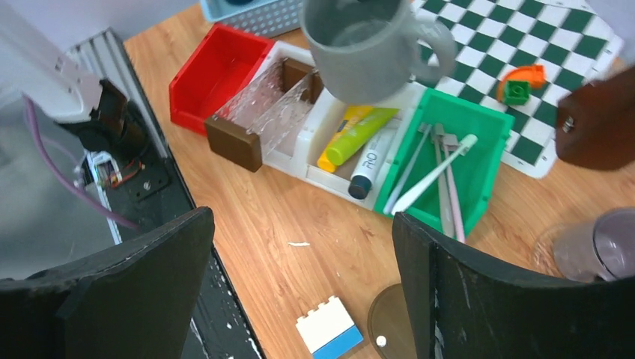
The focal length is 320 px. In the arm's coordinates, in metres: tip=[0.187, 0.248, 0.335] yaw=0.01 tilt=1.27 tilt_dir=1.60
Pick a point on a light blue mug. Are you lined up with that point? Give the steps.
Light blue mug: pixel (356, 34)
Going straight down, the gripper lands at: (333, 278)
Error right in the image ≈ 0.039 m
Error up in the image ≈ 0.213 m
Image right, in the arm's axes = (cos(yaw), sin(yaw)) = (cos(0.01), sin(0.01)) = (1.000, 0.010)
Image up, in the arm's axes = (-sin(yaw), cos(yaw)) = (-0.010, 1.000)
Move = error right × image right + error up × image up = 0.039 × (1.000, 0.010) + 0.213 × (-0.010, 1.000) = (0.037, 0.213) m
New position = tip + move = (0.187, 0.248) + (0.037, 0.213) = (0.224, 0.461) m
Distance to move = √(0.037² + 0.213²) = 0.216 m
Lined up (within 0.02 m)? 0.216 ≥ 0.02, so no
